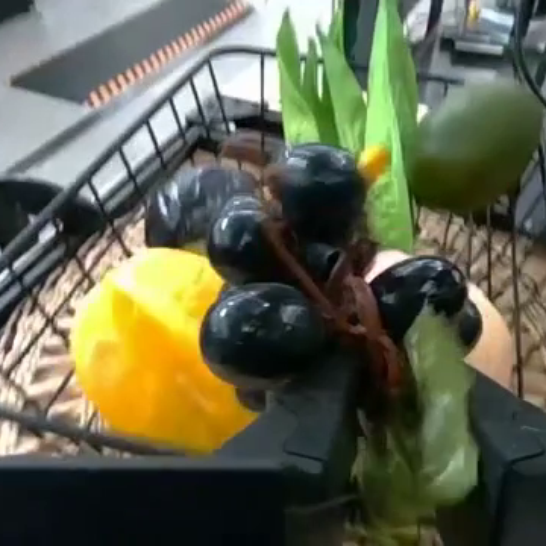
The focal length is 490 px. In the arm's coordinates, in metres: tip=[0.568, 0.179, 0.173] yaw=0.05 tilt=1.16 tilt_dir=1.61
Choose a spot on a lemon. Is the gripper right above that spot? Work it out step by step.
Lemon: at (147, 352)
Going straight down, the gripper lands at: (391, 362)
Error right in the image ≈ -0.076 m
Error up in the image ≈ 0.038 m
Image right, in the arm's axes = (cos(yaw), sin(yaw)) = (cos(0.05), sin(0.05)) = (0.999, 0.050)
Image up, in the arm's axes = (-sin(yaw), cos(yaw)) = (-0.050, 0.999)
Move = error right · image right + error up · image up = -0.076 · (0.999, 0.050) + 0.038 · (-0.050, 0.999) = (-0.078, 0.034) m
New position = tip + move = (0.568, 0.179) + (-0.078, 0.034) = (0.490, 0.213) m
Length of the move = √((-0.078)² + 0.034²) = 0.085 m
Lined up (within 0.02 m)? 0.085 ≥ 0.02, so no
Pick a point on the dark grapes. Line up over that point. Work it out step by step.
Dark grapes: at (294, 263)
Going straight down, the gripper lands at: (391, 362)
Error right in the image ≈ -0.022 m
Error up in the image ≈ 0.018 m
Image right, in the arm's axes = (cos(yaw), sin(yaw)) = (cos(0.05), sin(0.05)) = (0.999, 0.050)
Image up, in the arm's axes = (-sin(yaw), cos(yaw)) = (-0.050, 0.999)
Move = error right · image right + error up · image up = -0.022 · (0.999, 0.050) + 0.018 · (-0.050, 0.999) = (-0.023, 0.017) m
New position = tip + move = (0.568, 0.179) + (-0.023, 0.017) = (0.545, 0.196) m
Length of the move = √((-0.023)² + 0.017²) = 0.029 m
Lined up already (within 0.02 m)? 0.029 ≥ 0.02, so no
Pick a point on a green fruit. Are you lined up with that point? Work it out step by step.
Green fruit: at (472, 144)
Going straight down, the gripper lands at: (391, 362)
Error right in the image ≈ 0.056 m
Error up in the image ≈ 0.167 m
Image right, in the arm's axes = (cos(yaw), sin(yaw)) = (cos(0.05), sin(0.05)) = (0.999, 0.050)
Image up, in the arm's axes = (-sin(yaw), cos(yaw)) = (-0.050, 0.999)
Move = error right · image right + error up · image up = 0.056 · (0.999, 0.050) + 0.167 · (-0.050, 0.999) = (0.048, 0.170) m
New position = tip + move = (0.568, 0.179) + (0.048, 0.170) = (0.616, 0.349) m
Length of the move = √(0.048² + 0.170²) = 0.177 m
Lined up (within 0.02 m)? 0.177 ≥ 0.02, so no
